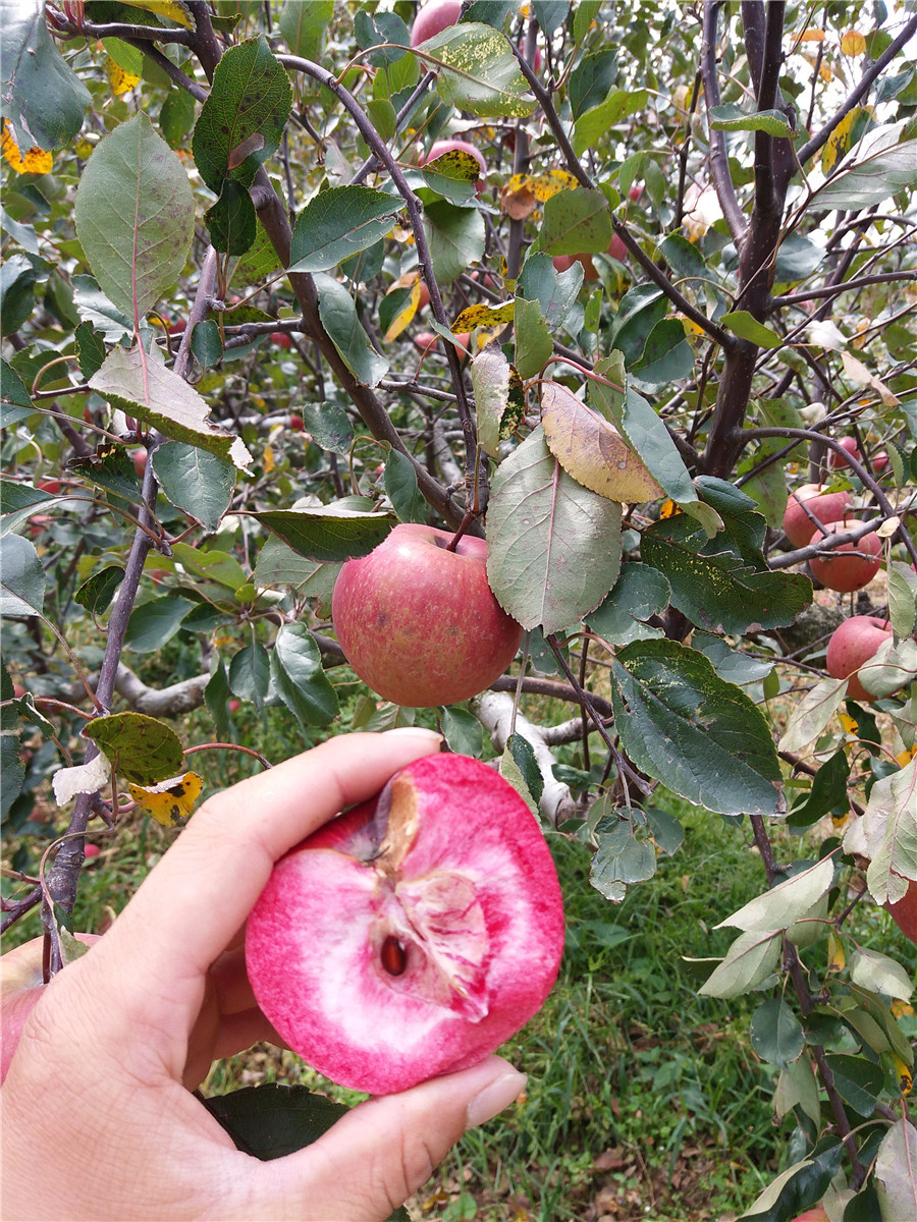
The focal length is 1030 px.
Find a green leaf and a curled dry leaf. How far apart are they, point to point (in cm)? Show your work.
Green leaf: at (548, 539), depth ≈ 41.4 cm
Curled dry leaf: at (593, 448), depth ≈ 41.1 cm
Difference across the image ≈ 4.0 cm
Depth difference = 41.4 - 41.1 = 0.3 cm
Total distance = √(difference across the image² + depth difference²) = √(4.0² + 0.3²) = 4.0 cm
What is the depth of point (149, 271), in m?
0.418
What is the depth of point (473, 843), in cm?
42.7
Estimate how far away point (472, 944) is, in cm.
42.5
